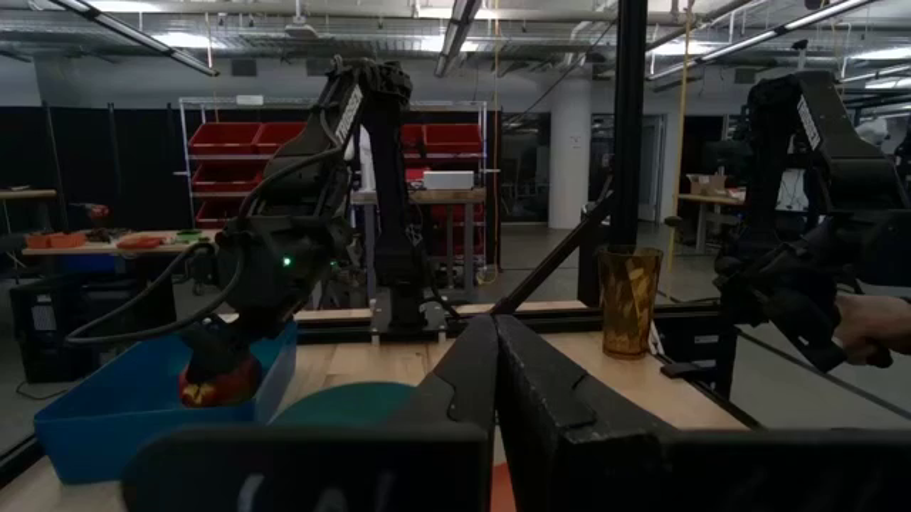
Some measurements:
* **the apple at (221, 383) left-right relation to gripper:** left
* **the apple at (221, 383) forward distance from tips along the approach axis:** 10.6 inches
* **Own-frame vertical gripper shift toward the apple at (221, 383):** down
